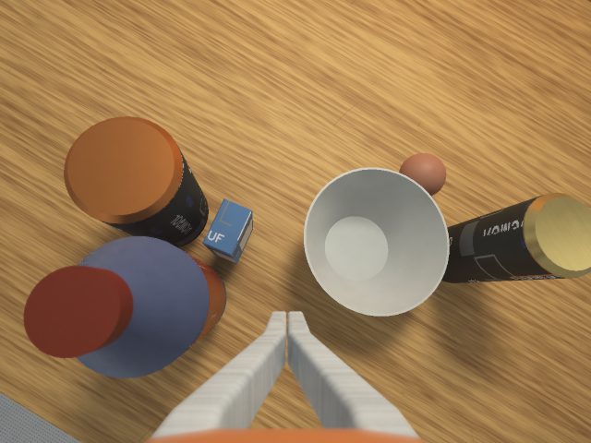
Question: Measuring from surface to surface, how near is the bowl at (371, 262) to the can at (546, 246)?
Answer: 0.8 cm.

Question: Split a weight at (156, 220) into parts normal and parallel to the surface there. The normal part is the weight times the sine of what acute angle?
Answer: 0 degrees.

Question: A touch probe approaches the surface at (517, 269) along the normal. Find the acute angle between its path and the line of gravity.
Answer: 90 degrees.

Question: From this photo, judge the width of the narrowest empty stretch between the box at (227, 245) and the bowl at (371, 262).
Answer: 4.0 cm.

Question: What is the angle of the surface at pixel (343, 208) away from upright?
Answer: 26 degrees.

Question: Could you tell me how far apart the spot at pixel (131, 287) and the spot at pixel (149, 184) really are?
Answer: 7.8 cm.

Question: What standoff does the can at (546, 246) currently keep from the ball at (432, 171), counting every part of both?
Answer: 3.3 cm.

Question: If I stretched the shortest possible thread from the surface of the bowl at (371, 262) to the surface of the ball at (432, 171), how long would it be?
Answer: 2.4 cm.

